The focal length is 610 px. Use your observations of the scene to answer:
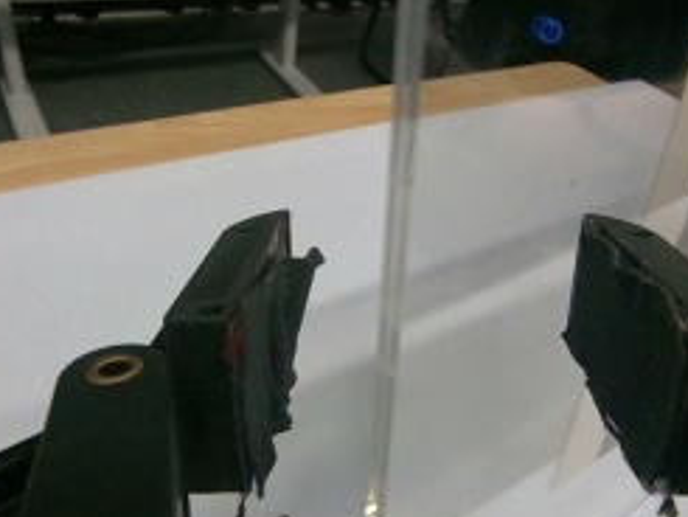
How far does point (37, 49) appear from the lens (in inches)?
73.31

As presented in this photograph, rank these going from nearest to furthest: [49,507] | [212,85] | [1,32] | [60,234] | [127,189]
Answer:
1. [49,507]
2. [60,234]
3. [127,189]
4. [1,32]
5. [212,85]

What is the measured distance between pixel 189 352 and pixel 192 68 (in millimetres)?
2008

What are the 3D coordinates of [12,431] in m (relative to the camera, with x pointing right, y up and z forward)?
(-0.125, -0.066, 0.240)

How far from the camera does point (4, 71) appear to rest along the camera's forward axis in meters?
1.570

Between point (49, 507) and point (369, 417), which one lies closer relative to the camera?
point (49, 507)

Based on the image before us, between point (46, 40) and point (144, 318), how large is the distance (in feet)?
6.300

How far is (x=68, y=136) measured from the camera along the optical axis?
431mm

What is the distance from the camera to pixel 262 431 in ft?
0.284

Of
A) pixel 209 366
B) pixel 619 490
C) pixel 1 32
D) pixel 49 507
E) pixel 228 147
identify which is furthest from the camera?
pixel 1 32

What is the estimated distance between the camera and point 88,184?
36.4cm

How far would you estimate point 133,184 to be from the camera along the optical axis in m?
0.370

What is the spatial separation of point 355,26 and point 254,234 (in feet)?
8.253

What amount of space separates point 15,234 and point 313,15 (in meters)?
2.364

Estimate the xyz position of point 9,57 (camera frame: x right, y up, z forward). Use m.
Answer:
(-0.827, 0.499, 1.542)

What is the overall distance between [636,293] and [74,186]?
1.130 feet

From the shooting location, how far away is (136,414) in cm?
6.4

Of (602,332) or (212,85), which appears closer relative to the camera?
(602,332)

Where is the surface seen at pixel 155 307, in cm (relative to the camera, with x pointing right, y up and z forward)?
(-8.9, -2.3, 29.7)

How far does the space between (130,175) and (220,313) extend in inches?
12.85

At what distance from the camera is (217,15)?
2.271 meters

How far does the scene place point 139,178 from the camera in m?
0.374

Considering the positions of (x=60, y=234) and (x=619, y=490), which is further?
(x=60, y=234)
